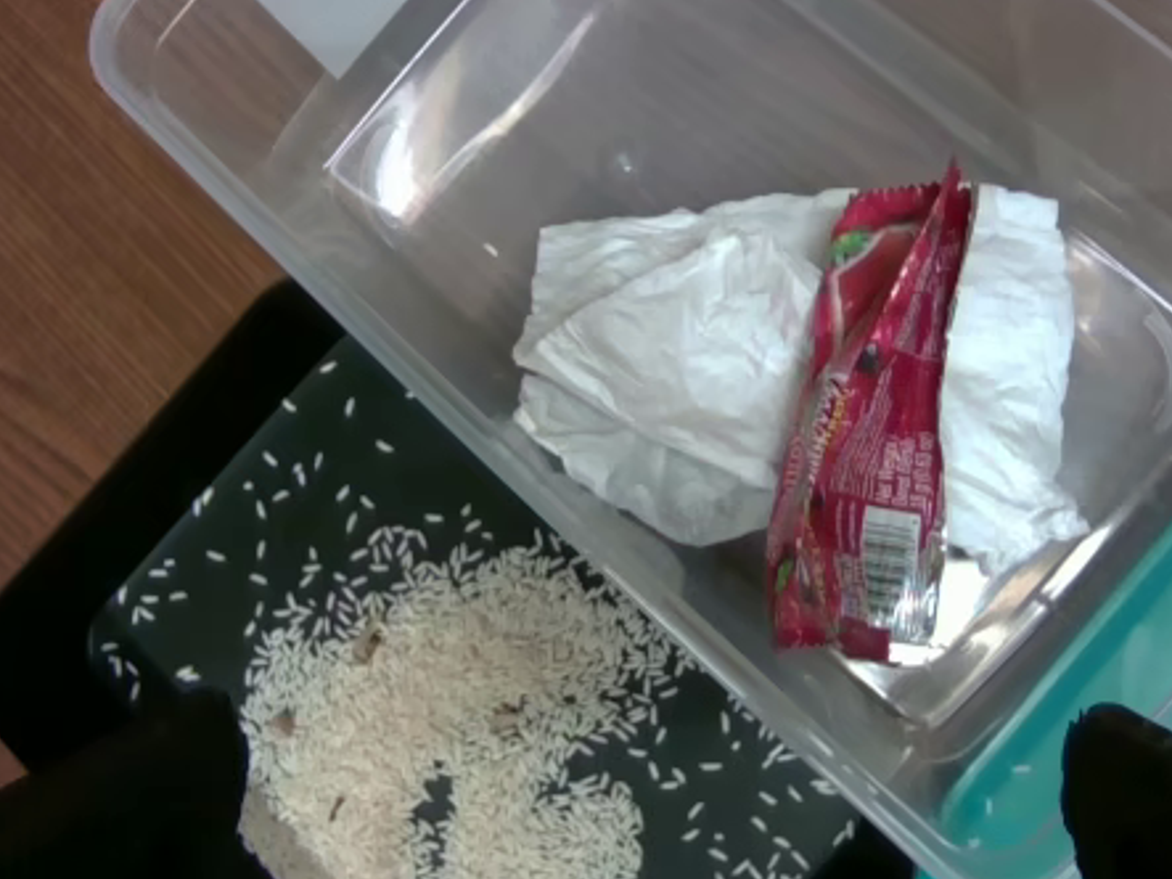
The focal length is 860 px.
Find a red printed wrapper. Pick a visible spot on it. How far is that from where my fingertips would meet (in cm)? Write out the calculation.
Where the fingertips would meet: at (650, 739), depth ~ 9.5 cm
Red printed wrapper: at (858, 501), depth ~ 24.0 cm
Ahead = object depth - fingertip depth = 24.0 - 9.5 = 14.5 cm
Right of the fingertips ~ 5.6 cm
Down from the fingertips ~ -1.5 cm
Straight-line distance = sqrt(ahead**2 + right**2 + down**2) = sqrt(14.5**2 + 5.6**2 + (-1.5)**2) = 15.6 cm
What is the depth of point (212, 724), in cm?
8.9
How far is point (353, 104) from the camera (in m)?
0.31
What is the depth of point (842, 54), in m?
0.30
